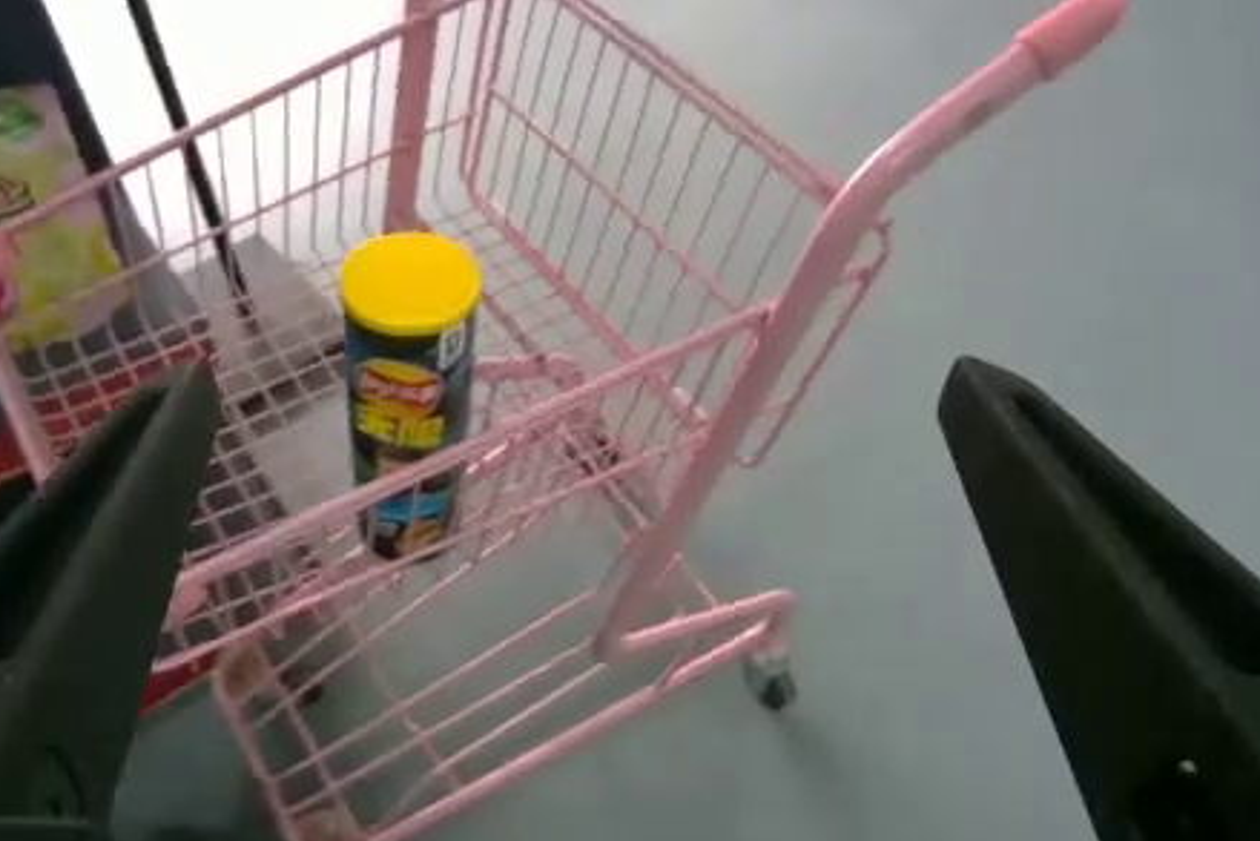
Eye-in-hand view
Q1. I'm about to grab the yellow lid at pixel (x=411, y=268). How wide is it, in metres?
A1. I'd say 0.065 m.

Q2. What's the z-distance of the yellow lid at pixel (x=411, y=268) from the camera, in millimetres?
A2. Maybe 462 mm.

